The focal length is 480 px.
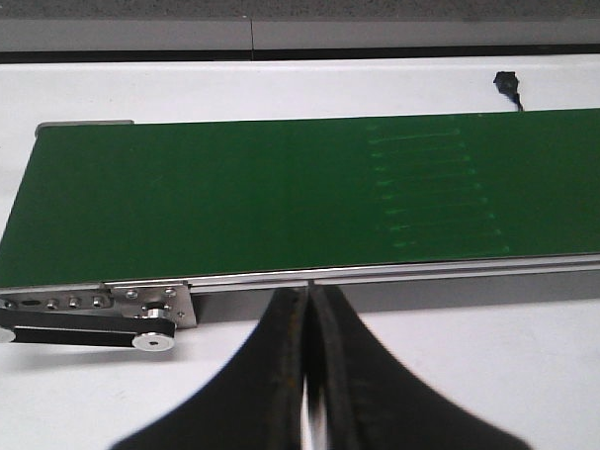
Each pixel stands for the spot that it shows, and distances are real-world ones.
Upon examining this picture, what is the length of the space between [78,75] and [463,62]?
44.9 cm

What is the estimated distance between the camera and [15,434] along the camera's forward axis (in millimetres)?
331

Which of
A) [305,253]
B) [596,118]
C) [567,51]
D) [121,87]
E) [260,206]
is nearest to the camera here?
[305,253]

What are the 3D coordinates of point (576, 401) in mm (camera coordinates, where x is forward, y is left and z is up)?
(353, -198, -126)

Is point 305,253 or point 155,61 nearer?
point 305,253

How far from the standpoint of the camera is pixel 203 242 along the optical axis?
13.45 inches

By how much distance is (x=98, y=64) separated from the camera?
55.9 cm

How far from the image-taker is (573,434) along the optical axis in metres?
0.34

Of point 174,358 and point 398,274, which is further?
point 174,358

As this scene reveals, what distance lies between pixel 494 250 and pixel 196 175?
22.8 centimetres

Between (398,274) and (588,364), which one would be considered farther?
(588,364)

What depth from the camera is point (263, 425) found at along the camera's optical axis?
0.210 feet

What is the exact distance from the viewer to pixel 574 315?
39.3cm

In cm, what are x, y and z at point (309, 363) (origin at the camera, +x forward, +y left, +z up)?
(11.0, -0.2, -3.1)

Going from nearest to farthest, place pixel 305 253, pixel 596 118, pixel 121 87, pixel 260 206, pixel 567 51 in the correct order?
pixel 305 253, pixel 260 206, pixel 596 118, pixel 121 87, pixel 567 51

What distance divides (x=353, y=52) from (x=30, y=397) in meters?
0.47

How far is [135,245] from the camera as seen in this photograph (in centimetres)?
33.9

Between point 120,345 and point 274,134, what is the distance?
0.656 feet

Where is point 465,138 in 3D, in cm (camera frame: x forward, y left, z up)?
(40.6, -13.9, 7.2)

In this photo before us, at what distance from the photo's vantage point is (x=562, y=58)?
0.59 m

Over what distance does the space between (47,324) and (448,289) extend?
297mm

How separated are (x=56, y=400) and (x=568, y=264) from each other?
373 millimetres

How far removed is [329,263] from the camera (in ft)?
1.09
